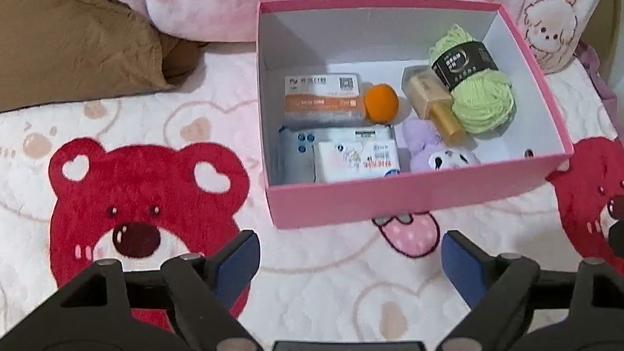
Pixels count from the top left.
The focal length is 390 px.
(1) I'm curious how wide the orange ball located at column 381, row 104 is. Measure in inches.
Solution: A grasp on the orange ball located at column 381, row 104 requires a jaw opening of about 1.5 inches.
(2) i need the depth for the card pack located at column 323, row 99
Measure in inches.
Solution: Seen from the camera, the card pack located at column 323, row 99 lies at a depth of 15.8 inches.
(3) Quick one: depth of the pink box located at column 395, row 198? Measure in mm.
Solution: The camera is separated from the pink box located at column 395, row 198 by 330 millimetres.
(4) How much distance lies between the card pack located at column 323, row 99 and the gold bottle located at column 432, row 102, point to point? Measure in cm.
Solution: The card pack located at column 323, row 99 and the gold bottle located at column 432, row 102 are 11.5 centimetres apart.
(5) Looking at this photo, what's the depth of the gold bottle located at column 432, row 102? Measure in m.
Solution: Along the camera's viewing axis, the gold bottle located at column 432, row 102 is 0.398 metres out.
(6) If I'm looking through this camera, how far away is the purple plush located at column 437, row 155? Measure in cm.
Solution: The purple plush located at column 437, row 155 sits 38.1 centimetres from the camera.
